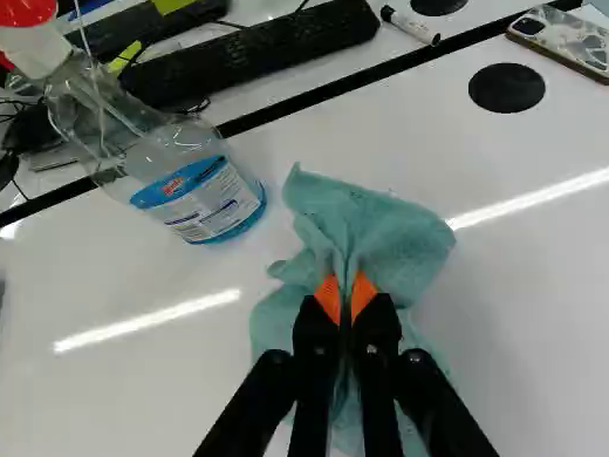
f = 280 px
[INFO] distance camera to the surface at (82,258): 16.5 in
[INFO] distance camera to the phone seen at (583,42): 12.4 in
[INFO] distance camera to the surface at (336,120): 15.6 in
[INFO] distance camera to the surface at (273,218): 14.0 in
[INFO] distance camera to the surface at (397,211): 6.3 in
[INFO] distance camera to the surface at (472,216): 11.0 in
